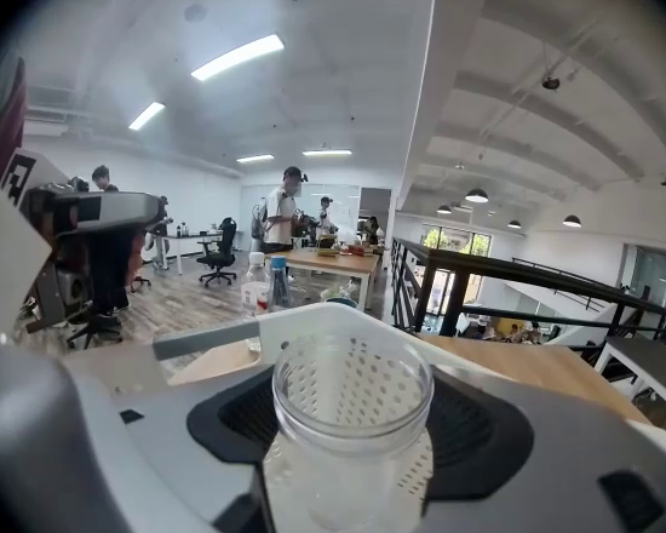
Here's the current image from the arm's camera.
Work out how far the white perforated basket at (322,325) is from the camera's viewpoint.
Approximately 0.19 m.

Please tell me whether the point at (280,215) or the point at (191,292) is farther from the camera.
The point at (191,292).

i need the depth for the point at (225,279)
Approximately 3.47 m.

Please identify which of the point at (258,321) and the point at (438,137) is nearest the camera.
The point at (258,321).

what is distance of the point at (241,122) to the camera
Approximately 3.92 m.

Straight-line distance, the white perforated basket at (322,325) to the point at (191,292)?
Approximately 3.45 m.

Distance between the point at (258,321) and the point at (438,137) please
Approximately 4.93 m.

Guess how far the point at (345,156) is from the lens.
Approximately 4.88 m.

